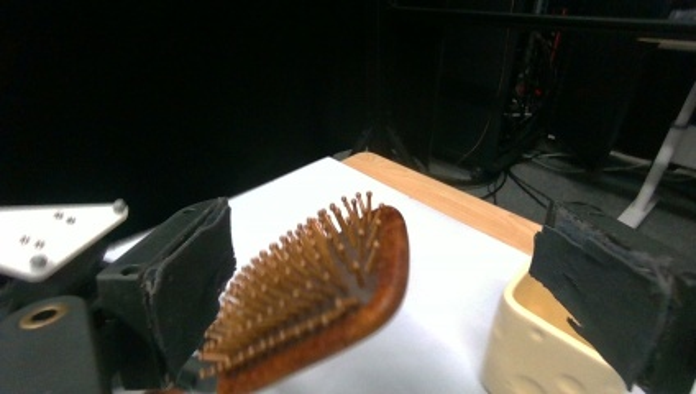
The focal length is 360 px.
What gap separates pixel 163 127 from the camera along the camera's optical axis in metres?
1.00

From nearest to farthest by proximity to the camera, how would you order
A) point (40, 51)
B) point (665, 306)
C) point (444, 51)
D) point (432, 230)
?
point (665, 306), point (432, 230), point (40, 51), point (444, 51)

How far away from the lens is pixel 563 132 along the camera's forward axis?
1.78 m

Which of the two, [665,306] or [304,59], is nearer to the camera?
[665,306]

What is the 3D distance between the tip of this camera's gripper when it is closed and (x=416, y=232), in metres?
0.38

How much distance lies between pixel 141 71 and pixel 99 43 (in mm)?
106

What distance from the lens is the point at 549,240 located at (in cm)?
8.7

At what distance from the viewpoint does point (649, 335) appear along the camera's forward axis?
6.3cm

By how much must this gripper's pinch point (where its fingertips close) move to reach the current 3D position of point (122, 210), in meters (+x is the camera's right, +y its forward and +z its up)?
(-0.140, 0.094, 0.000)

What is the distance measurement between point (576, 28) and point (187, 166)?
3.714 feet

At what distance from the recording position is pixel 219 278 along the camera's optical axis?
8.4 centimetres

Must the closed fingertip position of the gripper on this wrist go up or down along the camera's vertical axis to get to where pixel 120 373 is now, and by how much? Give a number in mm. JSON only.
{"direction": "down", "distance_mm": 25}

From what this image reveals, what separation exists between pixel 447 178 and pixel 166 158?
1195 mm

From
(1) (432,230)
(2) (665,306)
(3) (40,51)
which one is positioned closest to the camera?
(2) (665,306)

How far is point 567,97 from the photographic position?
5.634ft

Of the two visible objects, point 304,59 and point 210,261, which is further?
point 304,59

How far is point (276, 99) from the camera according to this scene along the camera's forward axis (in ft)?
4.06

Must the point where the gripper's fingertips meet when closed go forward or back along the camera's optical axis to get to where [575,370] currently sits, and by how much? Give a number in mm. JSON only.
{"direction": "forward", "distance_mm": 102}

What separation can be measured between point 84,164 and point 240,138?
17.25 inches

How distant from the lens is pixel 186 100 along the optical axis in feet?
3.37

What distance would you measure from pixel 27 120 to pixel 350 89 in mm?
1042

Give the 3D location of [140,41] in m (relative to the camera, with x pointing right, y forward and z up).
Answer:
(-0.524, 0.899, 0.397)

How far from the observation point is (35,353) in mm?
52

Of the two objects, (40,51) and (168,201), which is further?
(168,201)

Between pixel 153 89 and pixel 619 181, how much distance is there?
1.96m

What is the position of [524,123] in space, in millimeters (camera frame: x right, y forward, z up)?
(883, 1759, 366)

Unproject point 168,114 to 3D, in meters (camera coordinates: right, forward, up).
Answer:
(-0.504, 1.003, 0.237)
